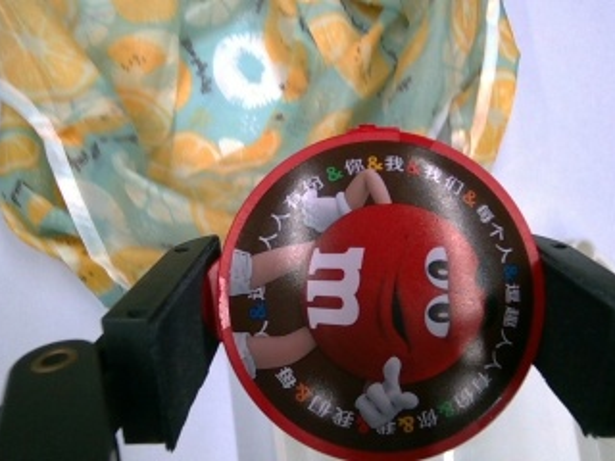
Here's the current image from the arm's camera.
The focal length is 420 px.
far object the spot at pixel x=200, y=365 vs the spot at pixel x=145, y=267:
The spot at pixel x=145, y=267.
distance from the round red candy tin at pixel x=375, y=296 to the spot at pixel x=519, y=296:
2.8 cm.
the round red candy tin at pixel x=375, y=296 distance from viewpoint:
7.9 cm.
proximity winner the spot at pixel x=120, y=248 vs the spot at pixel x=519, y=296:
The spot at pixel x=519, y=296.
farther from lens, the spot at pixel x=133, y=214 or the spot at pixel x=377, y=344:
The spot at pixel x=133, y=214.
